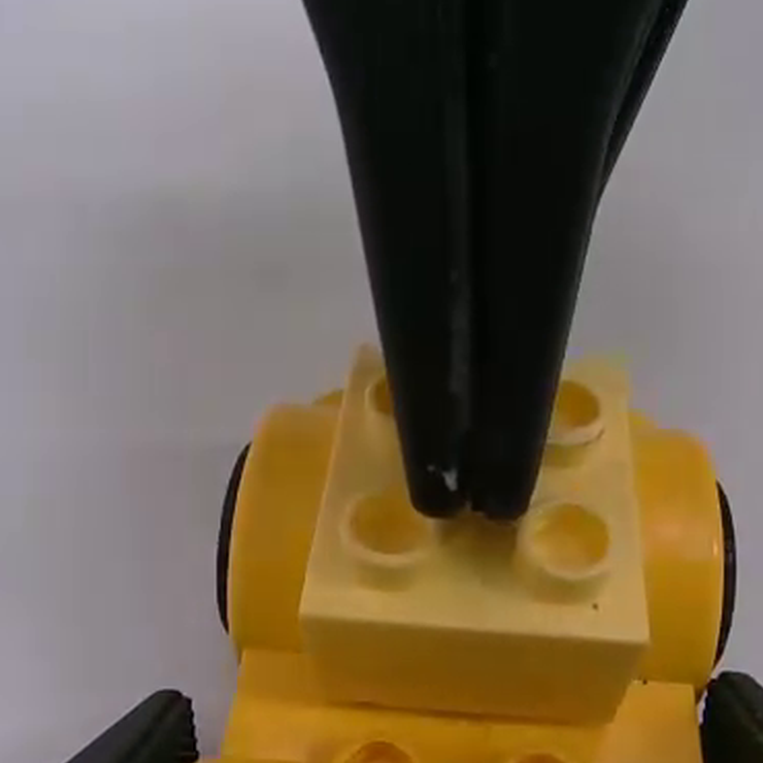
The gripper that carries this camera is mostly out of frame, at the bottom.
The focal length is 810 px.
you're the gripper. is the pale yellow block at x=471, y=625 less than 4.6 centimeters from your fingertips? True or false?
True.
